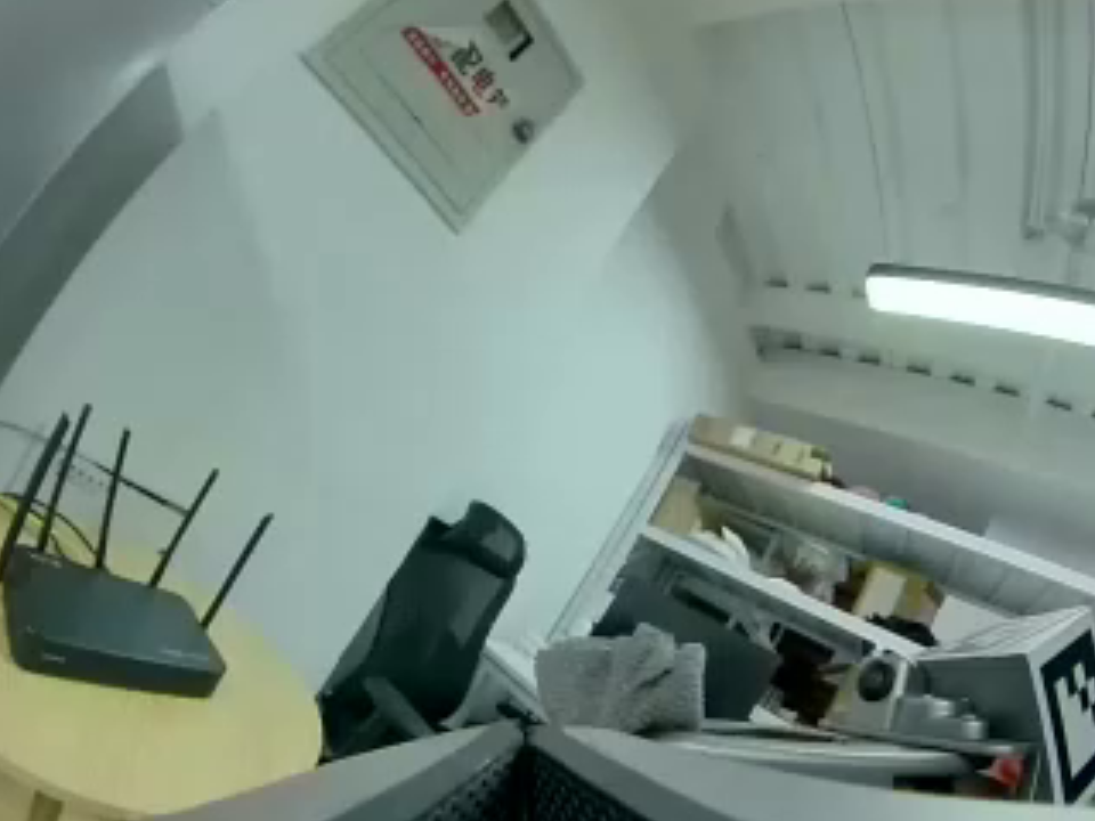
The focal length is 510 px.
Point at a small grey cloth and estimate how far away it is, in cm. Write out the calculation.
Pixel: (641, 682)
Edge pixels: (538, 680), (703, 680)
Size in pixels = 703 − 538 = 165 px
True size ≈ 5.3 cm
Distance = focal length × true size ÷ size in pixels = 510 × 5.3 ÷ 165 = 16.4 cm
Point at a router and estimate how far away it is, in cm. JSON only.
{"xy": [76, 620], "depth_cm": 42.3}
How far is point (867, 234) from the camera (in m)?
2.027
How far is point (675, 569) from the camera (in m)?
2.545
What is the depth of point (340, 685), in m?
1.282
